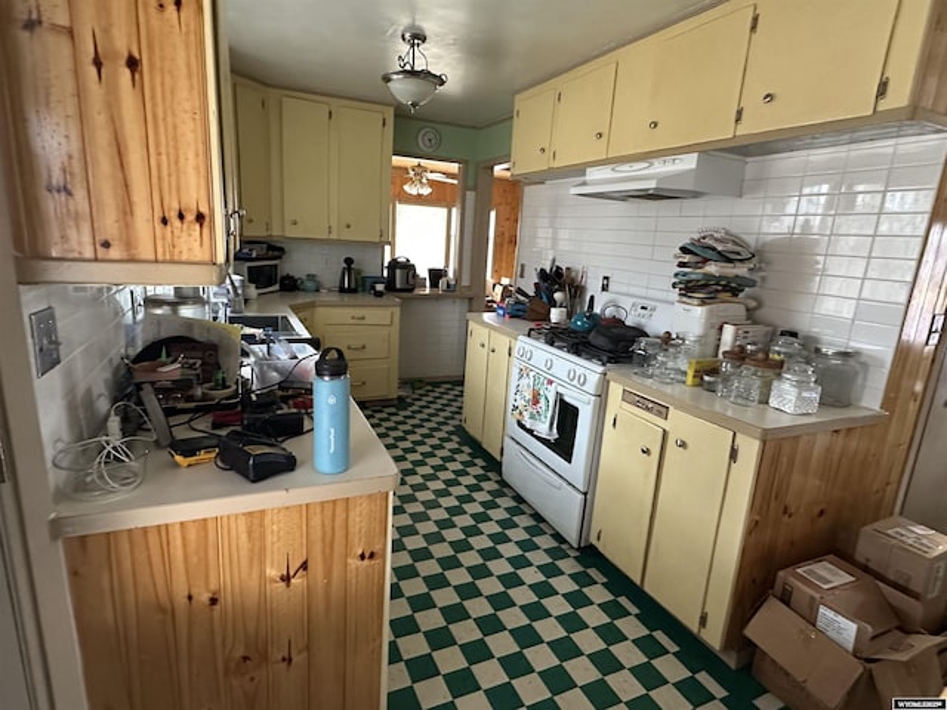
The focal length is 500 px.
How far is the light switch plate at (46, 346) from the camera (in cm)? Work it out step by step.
Opposite edges: (39, 309), (48, 373)
True size ~ 11.8 cm
Size in pixels = sqrt((48 - 39)**2 + (373 - 309)**2) = 65 px
Depth = focal length * true size / size in pixels = 500 * 11.8 / 65 = 90.8 cm
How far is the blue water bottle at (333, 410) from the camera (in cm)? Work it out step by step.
Opposite edges: (331, 346), (332, 474)
True size ~ 27.3 cm
Size in pixels = sqrt((332 - 331)**2 + (474 - 346)**2) = 128 px
Depth = focal length * true size / size in pixels = 500 * 27.3 / 128 = 106.6 cm
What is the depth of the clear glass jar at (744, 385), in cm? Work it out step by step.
Opposite edges: (746, 365), (746, 405)
True size ~ 15.1 cm
Size in pixels = 405 - 365 = 40 px
Depth = focal length * true size / size in pixels = 500 * 15.1 / 40 = 188.8 cm
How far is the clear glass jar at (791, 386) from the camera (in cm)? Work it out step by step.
Opposite edges: (770, 389), (821, 389)
True size ~ 17.6 cm
Size in pixels = 821 - 770 = 51 px
Depth = focal length * true size / size in pixels = 500 * 17.6 / 51 = 172.5 cm
